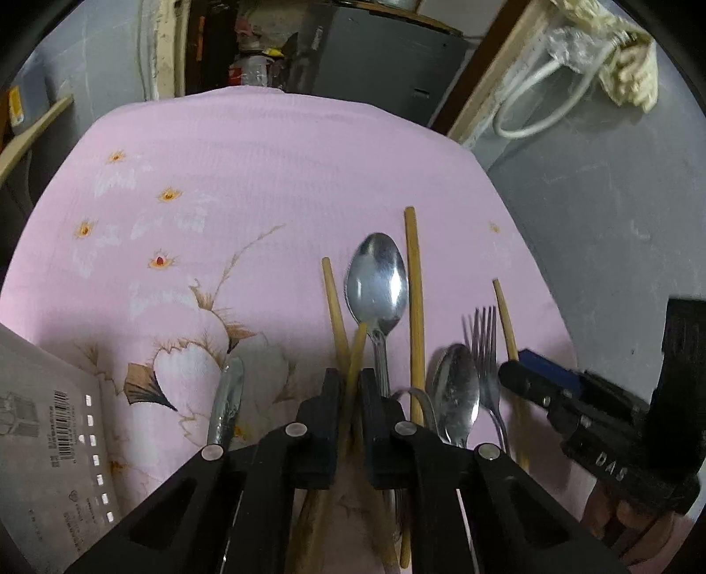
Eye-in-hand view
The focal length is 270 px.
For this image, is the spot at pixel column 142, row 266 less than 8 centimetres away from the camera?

no

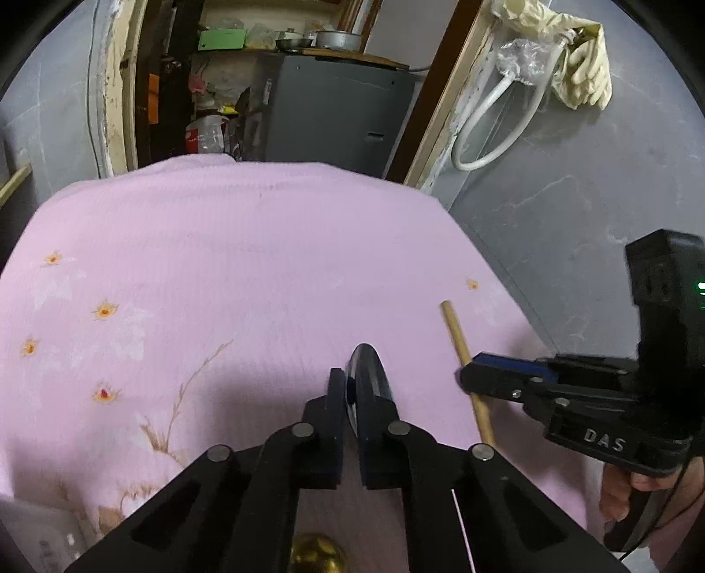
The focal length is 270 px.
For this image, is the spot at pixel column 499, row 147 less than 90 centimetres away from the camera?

yes

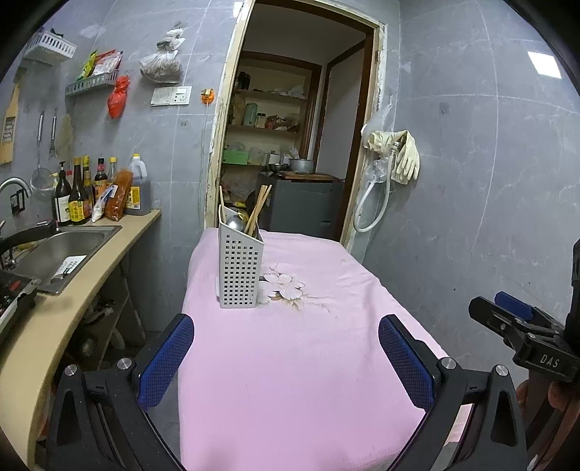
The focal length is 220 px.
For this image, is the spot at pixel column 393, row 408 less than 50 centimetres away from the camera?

yes

